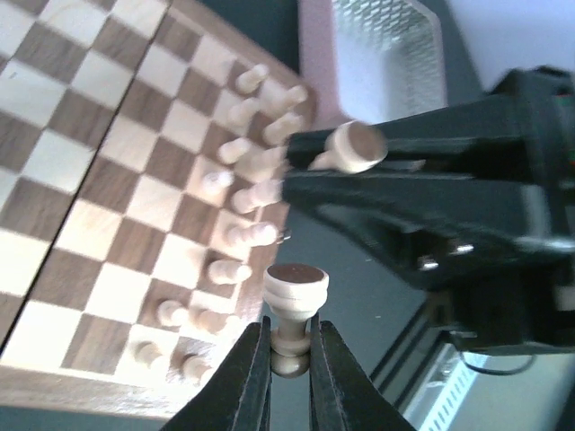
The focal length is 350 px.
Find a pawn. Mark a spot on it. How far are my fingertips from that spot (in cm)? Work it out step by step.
Where the fingertips would meet: at (291, 339), depth ~ 9.6 cm
Pawn: at (248, 81), depth ~ 27.4 cm
Ahead = object depth - fingertip depth = 27.4 - 9.6 = 17.8 cm
Right of the fingertips ~ -3.2 cm
Down from the fingertips ~ -13.9 cm
Distance = sqrt(ahead**2 + right**2 + down**2) = sqrt(17.8**2 + (-3.2)**2 + (-13.9)**2) = 22.8 cm
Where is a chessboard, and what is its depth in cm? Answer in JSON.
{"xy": [150, 139], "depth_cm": 23.8}
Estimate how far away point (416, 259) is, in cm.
14.0
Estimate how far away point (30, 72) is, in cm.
20.3
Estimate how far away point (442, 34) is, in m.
0.538
